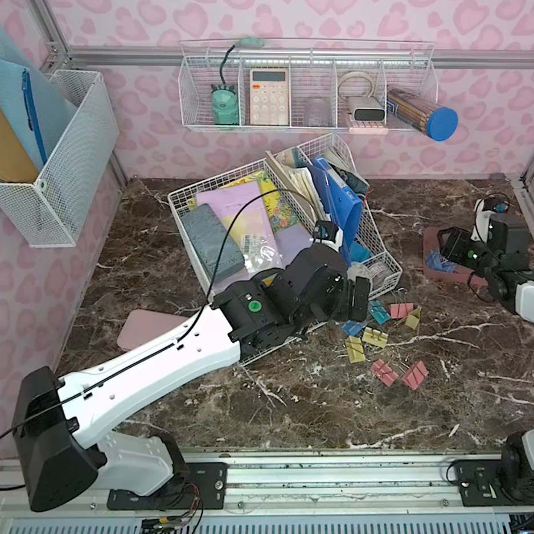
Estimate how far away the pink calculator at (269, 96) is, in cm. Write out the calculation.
Edges: (269, 67), (269, 126)
Actual size ≈ 13.2 cm
Size in the image = 126 - 67 = 59 px
Focal length ≈ 430 px
Distance = focal length · actual size / size in the image = 430 · 13.2 / 59 = 96.2 cm
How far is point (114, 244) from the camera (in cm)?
109.7
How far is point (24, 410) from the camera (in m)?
0.418
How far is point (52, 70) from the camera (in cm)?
89.6
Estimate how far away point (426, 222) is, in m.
1.133
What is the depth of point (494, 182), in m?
1.225
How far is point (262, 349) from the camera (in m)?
0.511
